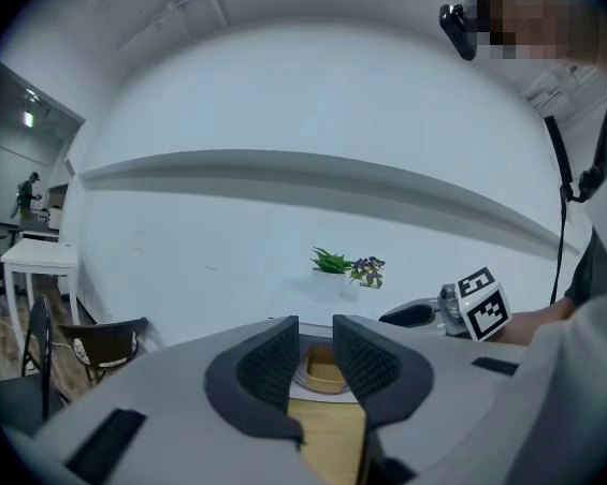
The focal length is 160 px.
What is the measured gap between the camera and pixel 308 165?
24.12 inches

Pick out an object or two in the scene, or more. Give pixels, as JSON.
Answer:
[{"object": "distant container", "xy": [322, 367]}]

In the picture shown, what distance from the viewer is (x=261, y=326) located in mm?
96

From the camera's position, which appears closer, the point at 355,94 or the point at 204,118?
the point at 355,94

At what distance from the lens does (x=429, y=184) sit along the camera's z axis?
1.712 ft

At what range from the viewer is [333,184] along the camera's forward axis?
0.664m

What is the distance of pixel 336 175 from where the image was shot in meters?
0.650

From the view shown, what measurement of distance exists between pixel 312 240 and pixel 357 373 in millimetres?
588

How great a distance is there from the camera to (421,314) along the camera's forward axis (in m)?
0.230

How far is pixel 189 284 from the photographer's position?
27.95 inches

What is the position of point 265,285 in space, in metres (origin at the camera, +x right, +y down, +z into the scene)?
(-0.160, 0.184, 0.671)

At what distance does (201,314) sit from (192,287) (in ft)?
0.465

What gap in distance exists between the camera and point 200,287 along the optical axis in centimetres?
70.3

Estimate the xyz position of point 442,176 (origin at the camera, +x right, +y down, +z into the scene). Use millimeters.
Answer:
(521, -252, 461)

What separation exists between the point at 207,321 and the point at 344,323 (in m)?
0.840

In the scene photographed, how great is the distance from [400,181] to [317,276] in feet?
1.674

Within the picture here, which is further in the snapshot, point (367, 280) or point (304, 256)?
point (304, 256)
